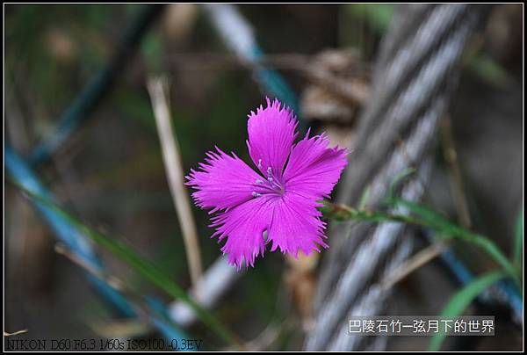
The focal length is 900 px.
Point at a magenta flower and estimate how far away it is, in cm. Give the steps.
Pixel: (269, 188)
Opposite edges: (225, 253), (307, 132)
Span in pixels = sqrt((307 - 225)^2 + (253 - 132)^2) = 146 px
Actual span ≈ 2.5 cm
Distance from the camera = focal length * actual span / span in pixels = 900 * 2.5 / 146 = 15.4 cm
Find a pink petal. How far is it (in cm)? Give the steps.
Pixel: (270, 137)
Opposite edges: (266, 175), (274, 100)
Span in pixels = sqrt((274 - 266)^2 + (175 - 100)^2) = 75 px
Actual span ≈ 1.3 cm
Distance from the camera = focal length * actual span / span in pixels = 900 * 1.3 / 75 = 15.6 cm
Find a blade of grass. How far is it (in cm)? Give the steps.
Pixel: (141, 268)
Opposite edges: (13, 182), (238, 342)
Span in pixels = sqrt((238 - 13)^2 + (342 - 182)^2) = 276 px
Actual span ≈ 5.9 cm
Distance from the camera = focal length * actual span / span in pixels = 900 * 5.9 / 276 = 19.2 cm
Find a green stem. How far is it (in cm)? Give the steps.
Pixel: (428, 223)
Opposite edges: (324, 202), (516, 269)
Span in pixels = sqrt((516 - 324)^2 + (269 - 202)^2) = 203 px
Actual span ≈ 4.2 cm
Distance from the camera = focal length * actual span / span in pixels = 900 * 4.2 / 203 = 18.6 cm
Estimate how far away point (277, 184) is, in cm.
15.4
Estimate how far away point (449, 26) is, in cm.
21.7
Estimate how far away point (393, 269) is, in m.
0.21
